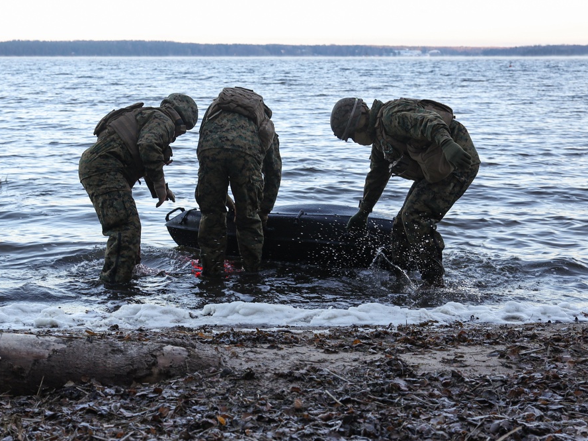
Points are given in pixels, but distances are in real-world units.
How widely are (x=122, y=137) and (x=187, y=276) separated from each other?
1.79m

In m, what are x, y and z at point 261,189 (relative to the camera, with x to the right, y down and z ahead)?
(-0.33, -0.31, 6.71)

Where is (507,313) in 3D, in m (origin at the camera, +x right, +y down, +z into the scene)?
(1.90, 0.83, 5.91)

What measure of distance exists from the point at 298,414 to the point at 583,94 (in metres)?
38.5

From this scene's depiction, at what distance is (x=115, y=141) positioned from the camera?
6.41m

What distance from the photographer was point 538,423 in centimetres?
305

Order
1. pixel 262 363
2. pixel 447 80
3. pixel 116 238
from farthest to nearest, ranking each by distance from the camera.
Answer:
pixel 447 80 > pixel 116 238 > pixel 262 363

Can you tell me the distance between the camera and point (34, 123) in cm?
2171

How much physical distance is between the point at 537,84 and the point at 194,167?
40.7 metres

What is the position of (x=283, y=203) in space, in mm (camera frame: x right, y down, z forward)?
(-176, -286, 11007)

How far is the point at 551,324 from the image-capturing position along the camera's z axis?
18.1 feet

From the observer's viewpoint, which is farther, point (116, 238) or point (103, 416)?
point (116, 238)

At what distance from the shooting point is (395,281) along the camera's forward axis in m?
7.05

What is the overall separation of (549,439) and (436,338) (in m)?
1.89

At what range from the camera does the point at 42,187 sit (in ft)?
39.4

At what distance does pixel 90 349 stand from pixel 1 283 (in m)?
3.73

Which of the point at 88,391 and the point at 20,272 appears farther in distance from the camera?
the point at 20,272

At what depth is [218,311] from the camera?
589 cm

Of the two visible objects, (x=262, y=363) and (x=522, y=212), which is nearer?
(x=262, y=363)

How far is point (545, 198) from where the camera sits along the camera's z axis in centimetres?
1146

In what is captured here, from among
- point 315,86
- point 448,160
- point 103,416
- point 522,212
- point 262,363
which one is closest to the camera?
point 103,416

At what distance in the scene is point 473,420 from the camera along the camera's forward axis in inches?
123

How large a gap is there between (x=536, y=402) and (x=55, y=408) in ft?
7.94
